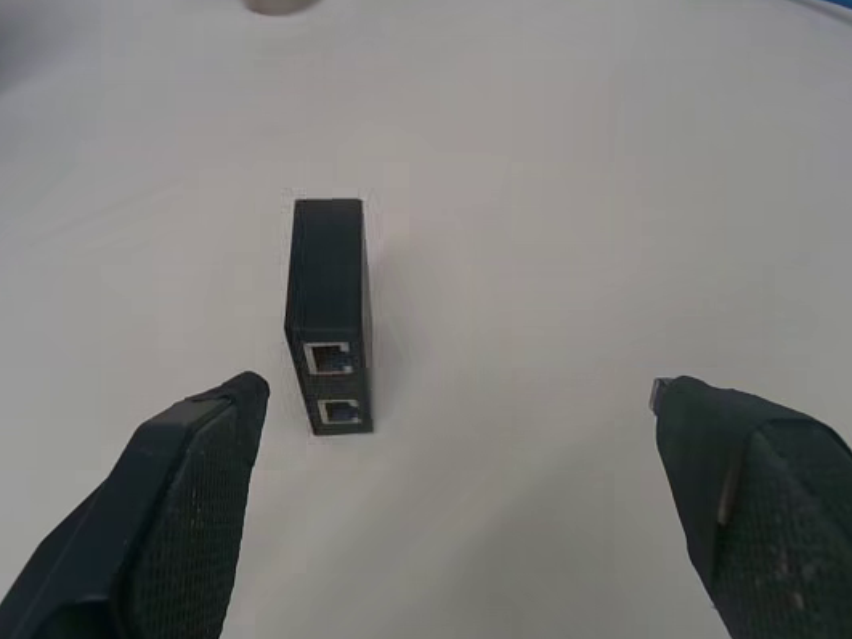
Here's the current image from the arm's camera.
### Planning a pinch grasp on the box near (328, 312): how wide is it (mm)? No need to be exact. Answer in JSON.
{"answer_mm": 21}

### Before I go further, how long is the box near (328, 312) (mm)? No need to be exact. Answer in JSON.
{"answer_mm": 68}

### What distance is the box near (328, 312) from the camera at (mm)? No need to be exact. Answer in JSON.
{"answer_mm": 159}

